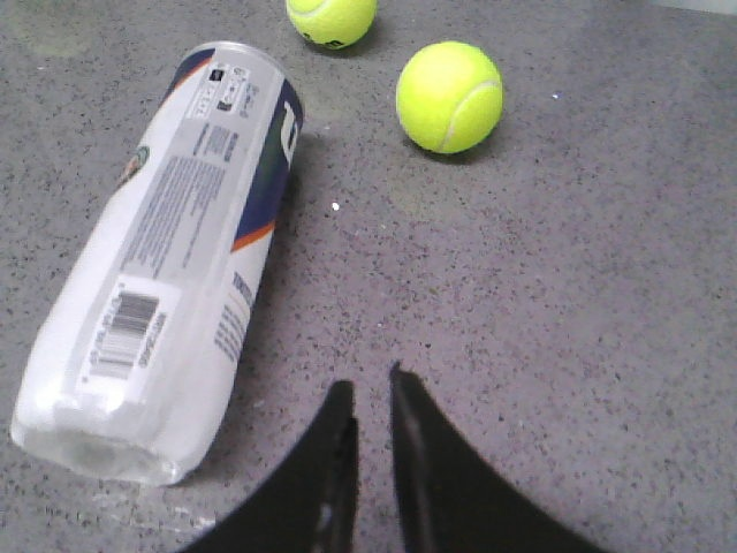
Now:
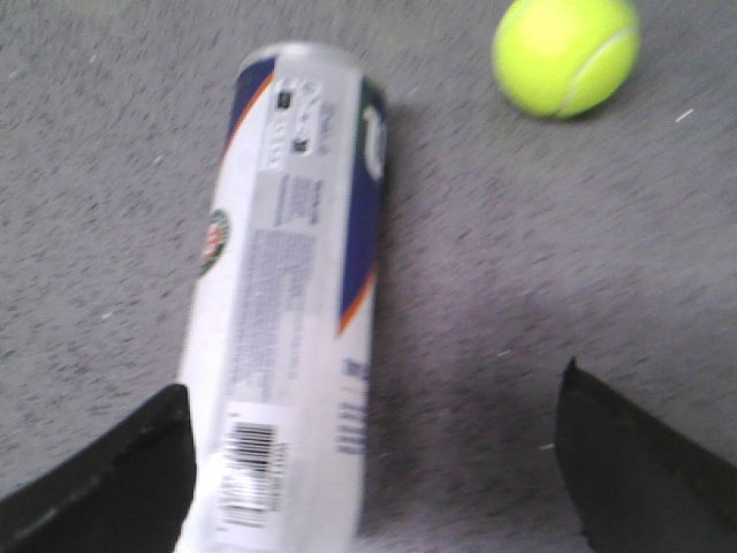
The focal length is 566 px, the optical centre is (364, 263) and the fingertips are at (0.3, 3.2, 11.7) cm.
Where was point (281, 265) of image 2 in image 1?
[190, 183]
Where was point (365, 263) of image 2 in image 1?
[267, 214]
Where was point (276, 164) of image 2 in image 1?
[201, 114]
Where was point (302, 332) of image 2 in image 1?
[200, 235]
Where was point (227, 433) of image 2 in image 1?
[112, 298]
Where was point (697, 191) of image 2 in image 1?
[543, 221]
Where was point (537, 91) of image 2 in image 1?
[424, 122]
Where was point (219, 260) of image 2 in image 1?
[133, 178]
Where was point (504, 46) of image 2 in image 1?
[403, 84]
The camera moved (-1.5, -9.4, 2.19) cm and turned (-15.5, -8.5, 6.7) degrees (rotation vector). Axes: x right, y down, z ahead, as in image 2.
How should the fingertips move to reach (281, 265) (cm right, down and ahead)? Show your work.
In image 1: (190, 183)
Lens distortion: small
Without the rotation = (190, 183) rotated by (15.5, 8.5, -6.7) degrees = (252, 40)
Parallax in y = 40 - 265 = -225 px
Pixels from centre = 40 - 263 = -223 px
Depth = (focal length * move down - pixels from centre * move ahead) / parallax = (566 * (-9.4) - (-223) * 2.19) / (-225) = (-5320.4 - (-488.37)) / (-225) = -4832.03 / (-225) = 21.5 cm
Right of the camera = (x - centre x) * depth / focal length = (281 - 364) * 21.5 / 566 = -3.2 cm
Down from the camera = (y - centre y) * depth / focal length = (265 - 263) * 21.5 / 566 = 0.1 cm
Offset = (right, down, depth) - fingertips = (-3.2, 0.1, 21.5) - (0.3, 3.2, 11.7) = (-3.5, -3.1, 9.8) cm
Between the fingers? no
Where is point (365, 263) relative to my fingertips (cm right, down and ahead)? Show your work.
In image 1: (267, 214)
Lens distortion: small
Without the rotation = (267, 214) rotated by (15.5, 8.5, -6.7) degrees = (334, 62)
Parallax in y = 62 - 263 = -201 px
Pixels from centre = 62 - 263 = -201 px
Depth = (focal length * move down - pixels from centre * move ahead) / parallax = (566 * (-9.4) - (-201) * 2.19) / (-201) = (-5320.4 - (-440.19)) / (-201) = -4880.21 / (-201) = 24.3 cm
Right of the camera = (x - centre x) * depth / focal length = (365 - 364) * 24.3 / 566 = 0.0 cm
Down from the camera = (y - centre y) * depth / focal length = (263 - 263) * 24.3 / 566 = 0.0 cm
Offset = (right, down, depth) - fingertips = (0.0, 0.0, 24.3) - (0.3, 3.2, 11.7) = (-0.3, -3.2, 12.6) cm
Between the fingers? no
